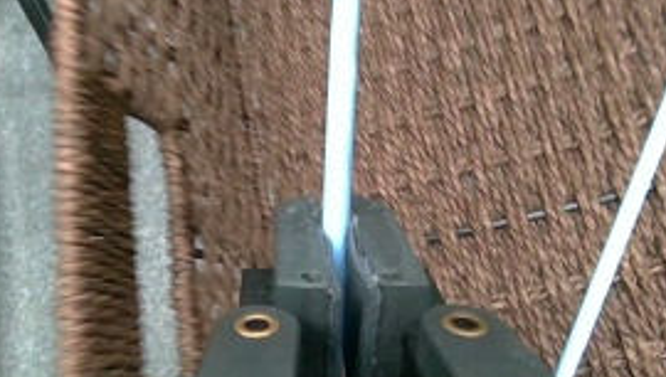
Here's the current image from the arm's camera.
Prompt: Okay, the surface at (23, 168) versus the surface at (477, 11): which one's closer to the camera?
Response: The surface at (477, 11)

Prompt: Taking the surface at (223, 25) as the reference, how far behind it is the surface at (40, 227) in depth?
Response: ~71.8 centimetres

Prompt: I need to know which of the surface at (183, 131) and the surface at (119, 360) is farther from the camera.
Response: The surface at (183, 131)

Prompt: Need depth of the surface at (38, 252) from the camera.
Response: ~95.2 centimetres

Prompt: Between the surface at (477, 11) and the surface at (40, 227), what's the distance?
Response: ~96.8 centimetres

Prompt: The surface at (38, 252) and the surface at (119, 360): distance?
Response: ~97.6 centimetres

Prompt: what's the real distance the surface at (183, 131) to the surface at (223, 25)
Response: ~8.5 centimetres

